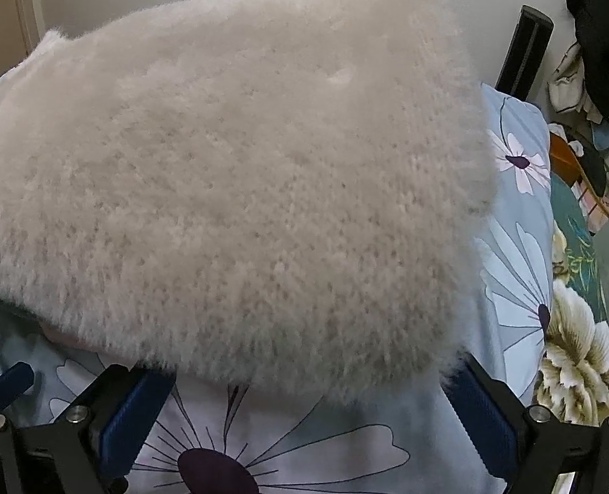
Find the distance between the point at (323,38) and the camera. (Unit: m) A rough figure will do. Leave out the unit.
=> 0.07
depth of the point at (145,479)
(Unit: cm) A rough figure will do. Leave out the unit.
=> 13
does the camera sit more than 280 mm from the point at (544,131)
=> Yes
